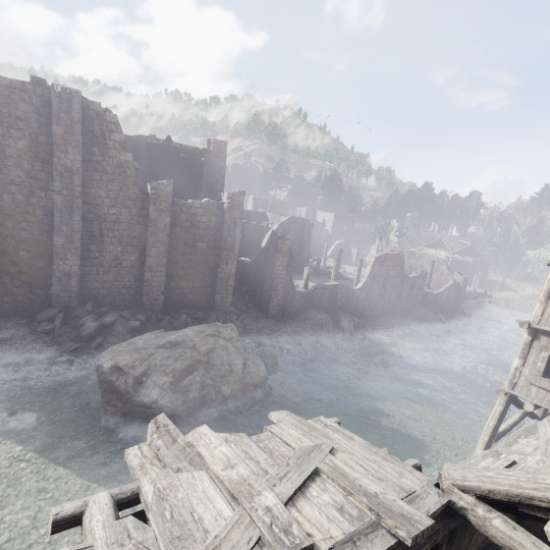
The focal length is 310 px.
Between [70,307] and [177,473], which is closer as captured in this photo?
[177,473]

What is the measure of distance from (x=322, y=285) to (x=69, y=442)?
21.9 meters

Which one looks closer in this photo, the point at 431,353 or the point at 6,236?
the point at 6,236

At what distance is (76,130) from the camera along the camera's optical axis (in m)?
17.2

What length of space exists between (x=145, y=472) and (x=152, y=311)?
17855 millimetres

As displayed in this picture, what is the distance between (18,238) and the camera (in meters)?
17.4

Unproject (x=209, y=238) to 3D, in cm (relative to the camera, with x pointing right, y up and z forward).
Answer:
(-468, 263, 2253)

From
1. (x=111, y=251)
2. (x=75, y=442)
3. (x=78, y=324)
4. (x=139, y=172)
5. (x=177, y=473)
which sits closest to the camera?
(x=177, y=473)

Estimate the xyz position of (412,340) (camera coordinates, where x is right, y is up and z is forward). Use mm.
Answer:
(13477, -6390, 30706)

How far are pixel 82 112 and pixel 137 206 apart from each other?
5607 mm

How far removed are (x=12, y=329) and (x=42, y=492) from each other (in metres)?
10.9

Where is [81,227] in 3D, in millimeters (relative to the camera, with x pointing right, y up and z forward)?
(-11358, 2782, 18382)

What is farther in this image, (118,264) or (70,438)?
(118,264)

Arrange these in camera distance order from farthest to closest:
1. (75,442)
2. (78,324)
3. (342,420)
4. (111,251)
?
(111,251) → (78,324) → (342,420) → (75,442)

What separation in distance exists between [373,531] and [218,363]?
1261 cm

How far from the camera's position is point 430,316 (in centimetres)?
3760

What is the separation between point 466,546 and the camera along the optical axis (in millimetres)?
6184

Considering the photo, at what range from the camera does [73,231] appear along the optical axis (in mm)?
18271

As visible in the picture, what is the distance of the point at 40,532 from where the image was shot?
870 cm

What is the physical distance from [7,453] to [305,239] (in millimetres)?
32589

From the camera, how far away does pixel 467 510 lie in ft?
15.3

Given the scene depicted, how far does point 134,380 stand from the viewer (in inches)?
503

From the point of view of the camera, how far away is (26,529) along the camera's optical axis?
870 cm
